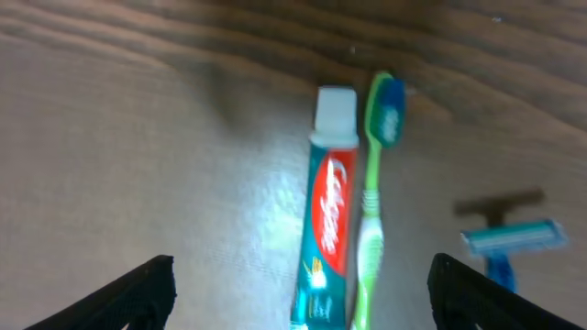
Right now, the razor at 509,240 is 112 millimetres from the gripper tips.
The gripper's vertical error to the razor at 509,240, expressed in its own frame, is 21 millimetres down.
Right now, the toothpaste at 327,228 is 50 millimetres from the gripper tips.
